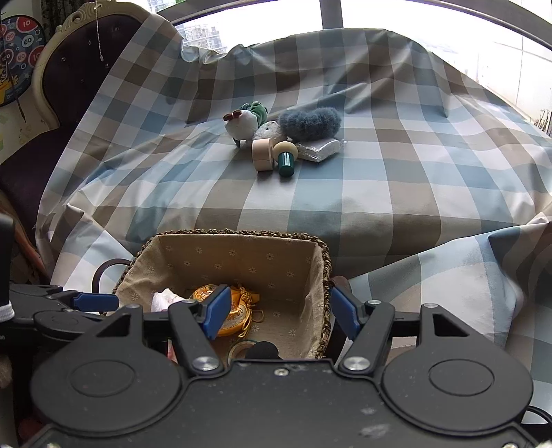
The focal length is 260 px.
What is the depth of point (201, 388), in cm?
5.1
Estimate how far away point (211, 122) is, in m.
0.600
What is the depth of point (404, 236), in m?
0.273
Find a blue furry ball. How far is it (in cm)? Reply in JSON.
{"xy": [321, 123], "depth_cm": 36.3}
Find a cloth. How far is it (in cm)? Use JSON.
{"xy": [440, 162], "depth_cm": 34.0}
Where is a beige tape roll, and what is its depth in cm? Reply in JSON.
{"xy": [261, 148], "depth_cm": 34.8}
